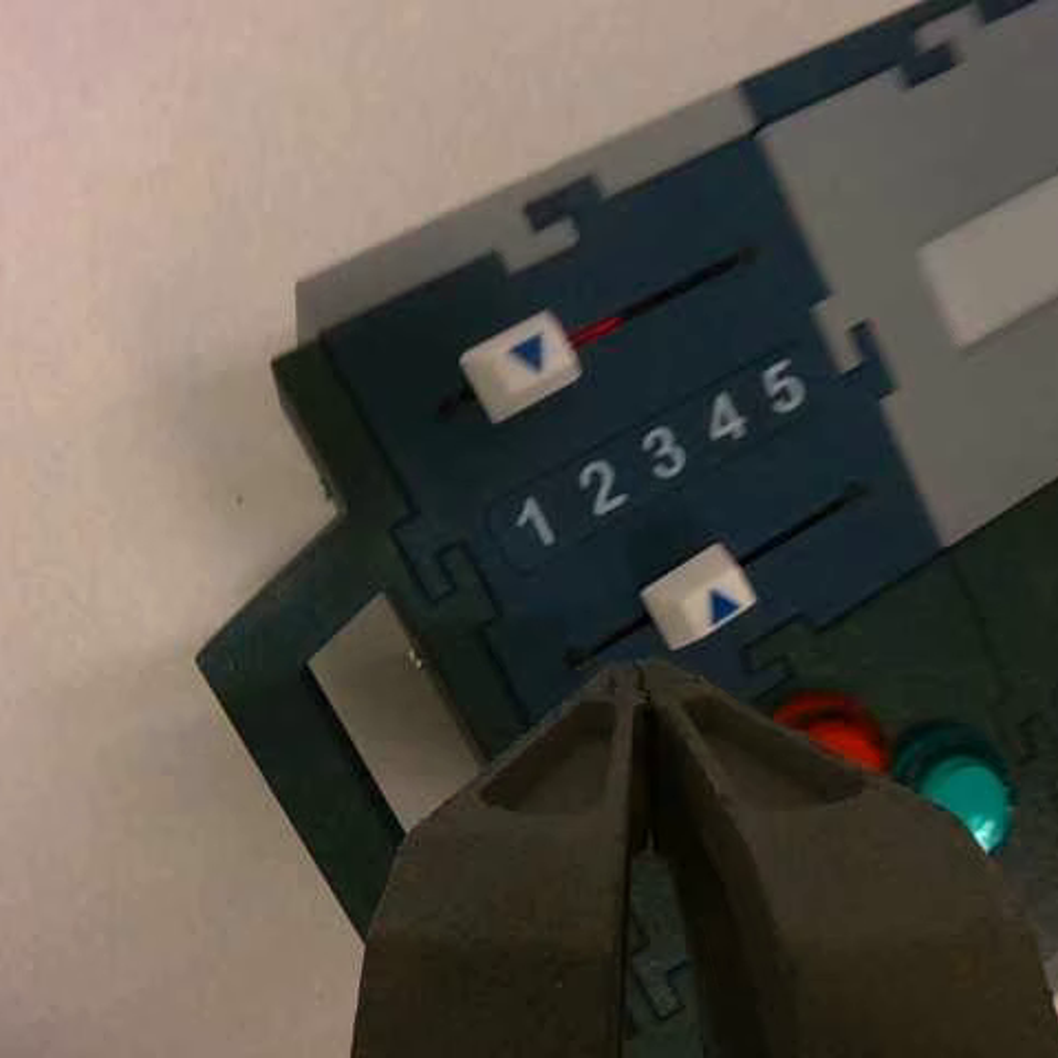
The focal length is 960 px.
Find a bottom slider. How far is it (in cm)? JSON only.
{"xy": [699, 602], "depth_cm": 18.0}
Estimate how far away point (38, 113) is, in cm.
23.7
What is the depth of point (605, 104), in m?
0.277
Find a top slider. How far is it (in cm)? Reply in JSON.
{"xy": [519, 362], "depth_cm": 16.8}
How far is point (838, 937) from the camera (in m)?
0.070
